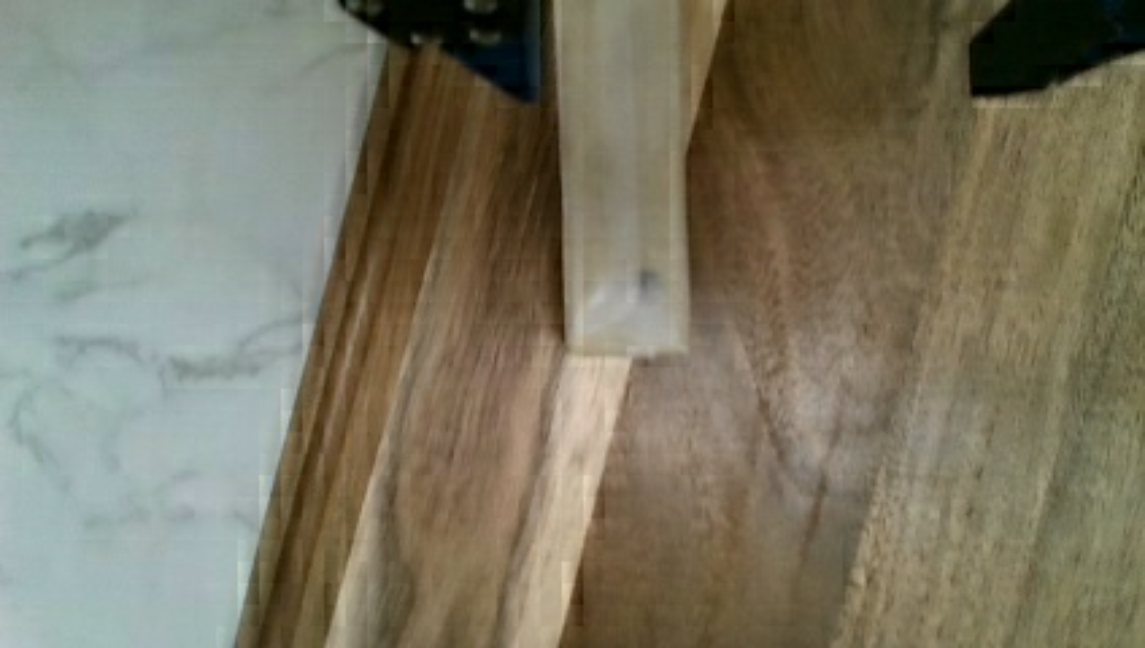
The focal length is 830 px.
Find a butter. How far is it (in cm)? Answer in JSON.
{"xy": [622, 174], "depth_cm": 20.5}
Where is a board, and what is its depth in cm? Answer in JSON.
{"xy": [811, 446], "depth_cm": 23.3}
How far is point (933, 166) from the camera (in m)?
0.231
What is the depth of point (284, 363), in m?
0.259
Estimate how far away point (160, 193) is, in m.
0.264
